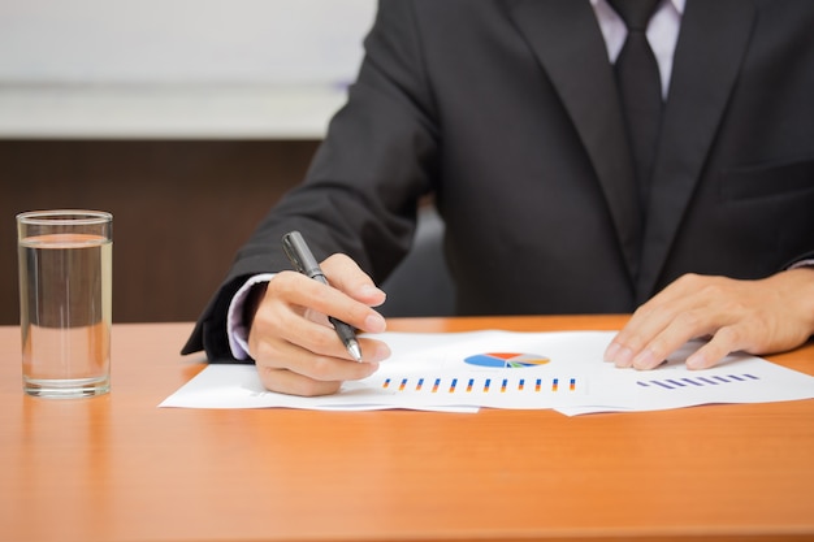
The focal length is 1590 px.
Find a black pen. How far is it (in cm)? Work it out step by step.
Location: (317, 274)
Edges: (288, 233), (360, 360)
Apparent size = √((360 − 288)² + (360 − 233)²) = 146 px
Real size ≈ 11.4 cm
Depth = focal length × real size / apparent size = 1590 × 11.4 / 146 = 124.2 cm
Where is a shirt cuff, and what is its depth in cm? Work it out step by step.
Location: (237, 317)
Edges: (234, 358), (255, 274)
Apparent size = √((255 − 234)² + (358 − 274)²) = 87 px
Real size ≈ 7.1 cm
Depth = focal length × real size / apparent size = 1590 × 7.1 / 87 = 129.8 cm
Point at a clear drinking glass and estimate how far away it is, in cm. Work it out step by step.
Location: (65, 302)
Edges: (65, 209), (66, 397)
Apparent size = √((66 − 65)² + (397 − 209)²) = 188 px
Real size ≈ 13.8 cm
Depth = focal length × real size / apparent size = 1590 × 13.8 / 188 = 116.7 cm
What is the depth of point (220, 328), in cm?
132.7
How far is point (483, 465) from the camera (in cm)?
99.7
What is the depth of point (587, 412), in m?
1.111
